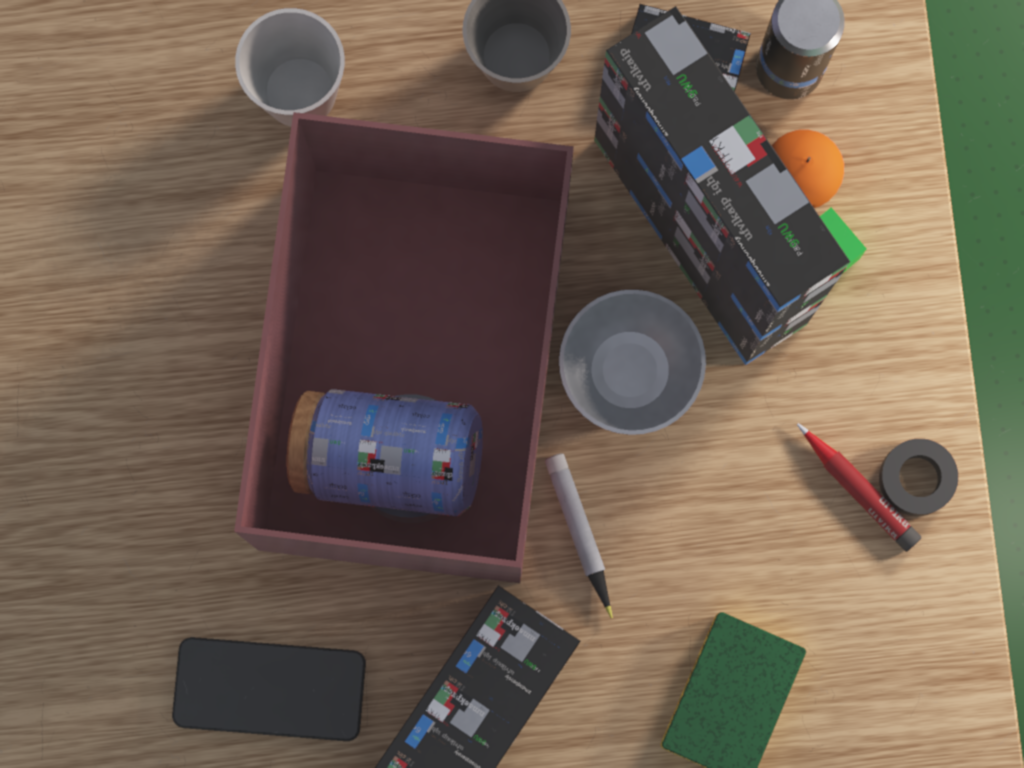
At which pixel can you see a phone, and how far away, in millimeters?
(269, 689), 1930 millimeters

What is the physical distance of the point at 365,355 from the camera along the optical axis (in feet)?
6.465

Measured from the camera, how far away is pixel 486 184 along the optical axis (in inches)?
77.27

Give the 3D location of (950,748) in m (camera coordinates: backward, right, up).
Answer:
(-1.932, 0.328, -0.273)

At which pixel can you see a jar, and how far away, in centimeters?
(385,451), 182.5 centimeters

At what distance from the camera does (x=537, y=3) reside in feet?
6.445

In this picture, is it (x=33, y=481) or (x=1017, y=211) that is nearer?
(x=33, y=481)

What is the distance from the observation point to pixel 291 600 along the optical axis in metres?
1.947

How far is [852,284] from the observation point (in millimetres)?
1981

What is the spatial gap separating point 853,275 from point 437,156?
341mm

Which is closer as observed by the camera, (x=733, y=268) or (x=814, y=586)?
(x=733, y=268)

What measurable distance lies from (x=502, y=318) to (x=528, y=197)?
0.317 ft

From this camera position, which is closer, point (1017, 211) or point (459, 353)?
point (459, 353)

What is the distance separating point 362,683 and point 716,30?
0.566 metres

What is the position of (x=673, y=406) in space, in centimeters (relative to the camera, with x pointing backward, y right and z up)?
(-194.7, 12.2, -1.7)

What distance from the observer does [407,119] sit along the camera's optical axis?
78.73 inches

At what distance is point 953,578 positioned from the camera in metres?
1.949

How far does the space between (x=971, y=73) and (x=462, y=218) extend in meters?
0.883

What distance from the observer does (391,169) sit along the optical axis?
1952mm
